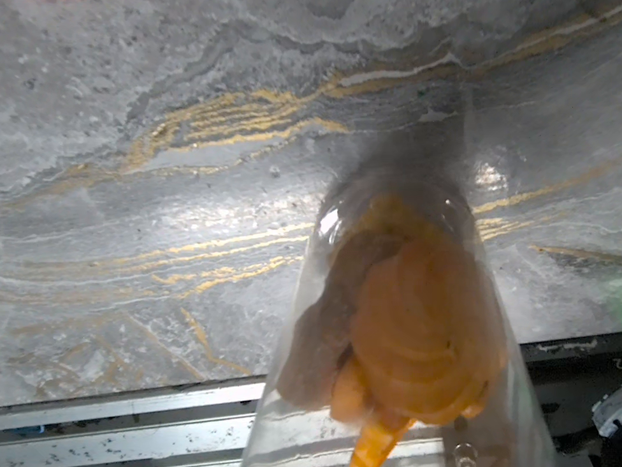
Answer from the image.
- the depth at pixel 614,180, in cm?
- 13 centimetres
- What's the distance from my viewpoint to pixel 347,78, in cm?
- 14 centimetres
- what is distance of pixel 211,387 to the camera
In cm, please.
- 21 centimetres
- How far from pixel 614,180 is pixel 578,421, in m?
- 0.10 metres
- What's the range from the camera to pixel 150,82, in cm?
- 15 centimetres
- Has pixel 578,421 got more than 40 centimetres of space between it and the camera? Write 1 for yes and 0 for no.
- 0
